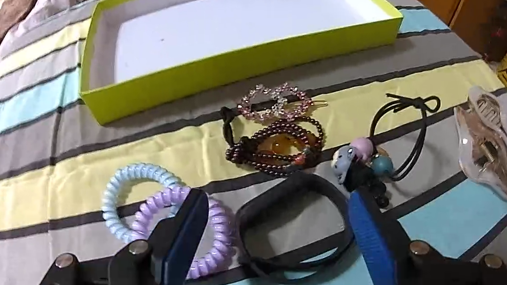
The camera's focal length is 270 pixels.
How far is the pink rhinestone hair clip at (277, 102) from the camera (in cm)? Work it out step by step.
Real size ≈ 5.1 cm
Edge pixels: (237, 105), (312, 100)
Size in the image = √((312 - 237)² + (105 - 100)²) = 75 px
Distance from the camera = focal length · real size / size in the image = 270 · 5.1 / 75 = 18.4 cm
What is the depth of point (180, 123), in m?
0.178
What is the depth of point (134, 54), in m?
0.217
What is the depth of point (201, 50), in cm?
22.2
